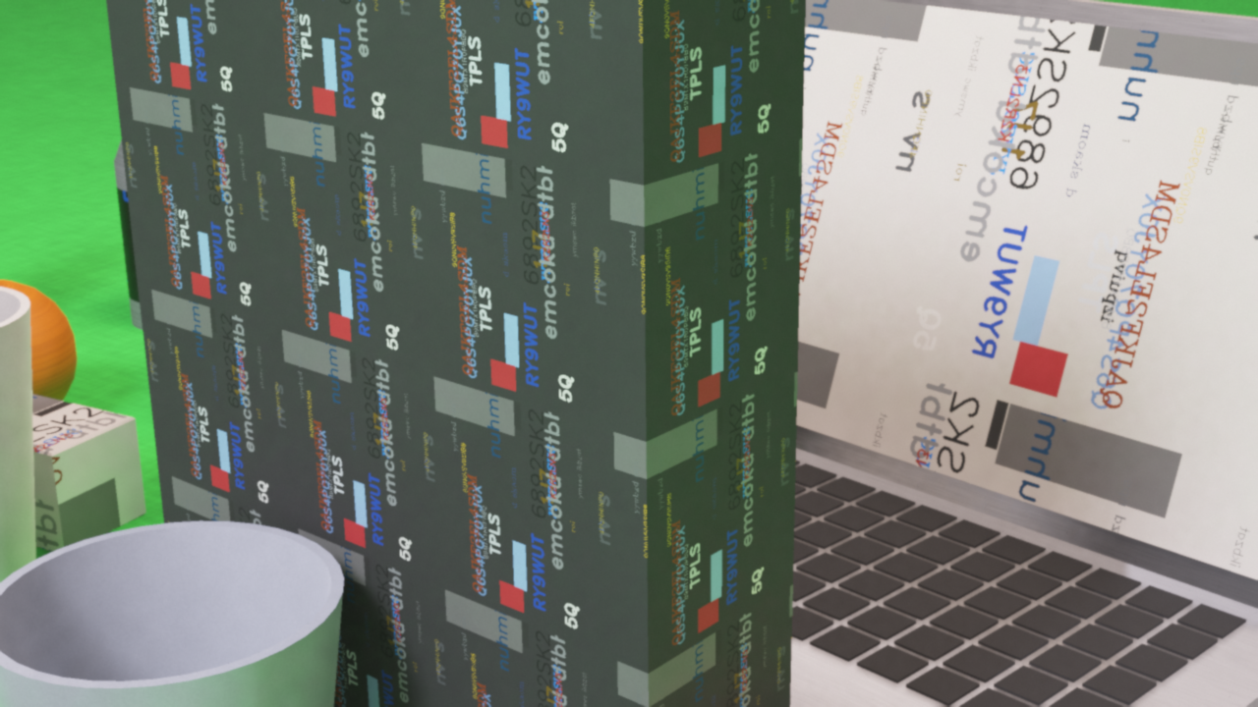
How far does the laptop at 1027,356 lie from the point of view of this shot in centimeters? No need to be exact. Reply in plain English.
Answer: Around 64 cm.
dist the spot at pixel 565,581 to the laptop at 1027,356 in centimeters? No need to be exact. Reply in plain English.
Answer: It's about 30 cm.
How far off is the spot at pixel 980,229 from the spot at pixel 149,69 in centimeters? No need to be exact. Reply in plain English.
Answer: They're about 34 cm apart.
The spot at pixel 800,481: less than 40 cm from camera? Write 1 for yes and 0 for no.
Answer: 0
Determine whether the spot at pixel 149,69 or the spot at pixel 670,429 is closer to the camera. Reply in plain English.
Answer: I'd say the spot at pixel 670,429.
I want to know how far the spot at pixel 1187,253 is from the camera. Use centimeters. No need to be exact. Reply in plain English.
Answer: 60 cm from the camera.
